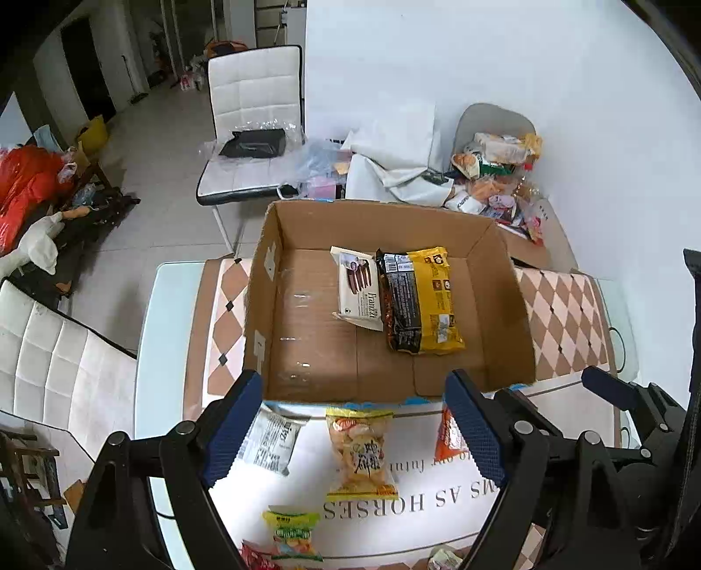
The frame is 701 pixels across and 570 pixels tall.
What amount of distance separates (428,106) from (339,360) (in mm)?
907

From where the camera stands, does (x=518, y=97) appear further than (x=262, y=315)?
Yes

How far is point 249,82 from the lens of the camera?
758 millimetres

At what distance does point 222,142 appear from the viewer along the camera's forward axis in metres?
0.89

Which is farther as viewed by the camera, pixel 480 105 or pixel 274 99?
pixel 274 99

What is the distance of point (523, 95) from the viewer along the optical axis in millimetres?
634

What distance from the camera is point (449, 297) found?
358mm

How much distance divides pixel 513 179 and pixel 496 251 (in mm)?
710

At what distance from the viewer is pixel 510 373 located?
30.0 centimetres

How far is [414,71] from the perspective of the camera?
0.65 m

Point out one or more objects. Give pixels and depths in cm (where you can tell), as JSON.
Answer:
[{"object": "white wafer pack", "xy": [358, 286], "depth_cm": 36.3}, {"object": "open cardboard box", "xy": [508, 307], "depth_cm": 32.3}, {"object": "yellow chips bag", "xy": [361, 447], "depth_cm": 28.9}, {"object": "green-yellow packet", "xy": [291, 533]}, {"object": "orange bag", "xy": [447, 439], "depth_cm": 30.1}, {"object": "white packet", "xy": [271, 440], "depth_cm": 29.1}]

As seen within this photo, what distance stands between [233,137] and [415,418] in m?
1.15

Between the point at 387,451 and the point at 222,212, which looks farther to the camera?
the point at 222,212

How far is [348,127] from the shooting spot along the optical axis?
2.829 ft

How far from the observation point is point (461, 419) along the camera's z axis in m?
0.09

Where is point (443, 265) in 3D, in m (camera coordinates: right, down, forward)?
(0.135, -0.046, 0.383)

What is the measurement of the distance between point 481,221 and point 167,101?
3501 mm

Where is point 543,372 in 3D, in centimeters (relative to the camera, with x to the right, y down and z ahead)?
(33.4, 13.3, 37.1)
